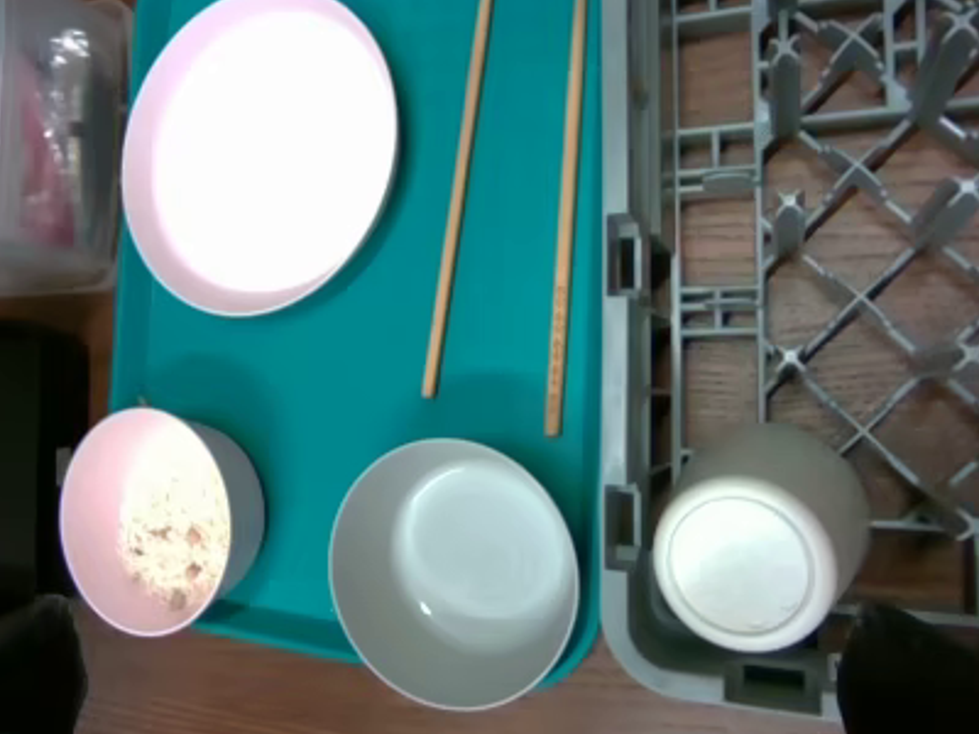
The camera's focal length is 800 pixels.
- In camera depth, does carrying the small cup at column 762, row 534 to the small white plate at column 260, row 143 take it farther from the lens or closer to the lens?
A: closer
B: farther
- B
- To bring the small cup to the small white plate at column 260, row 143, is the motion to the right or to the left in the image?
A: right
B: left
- B
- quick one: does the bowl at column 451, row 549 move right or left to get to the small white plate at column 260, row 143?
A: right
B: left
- B
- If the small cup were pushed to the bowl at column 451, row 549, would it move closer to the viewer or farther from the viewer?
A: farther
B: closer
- A
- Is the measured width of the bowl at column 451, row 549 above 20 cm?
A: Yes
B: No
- B
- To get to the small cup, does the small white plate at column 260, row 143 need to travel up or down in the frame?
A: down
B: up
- A
